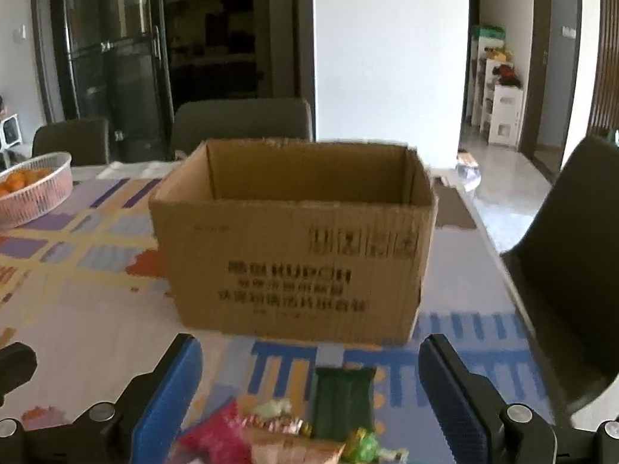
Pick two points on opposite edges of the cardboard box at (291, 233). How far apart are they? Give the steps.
Real span ≈ 20.4 cm
Edge pixels: (287, 338), (295, 141)
Span in the image = sqrt((295 - 287)^2 + (338 - 141)^2) = 197 px
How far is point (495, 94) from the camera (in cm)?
296.0
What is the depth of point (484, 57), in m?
3.245
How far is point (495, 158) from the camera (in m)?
2.913
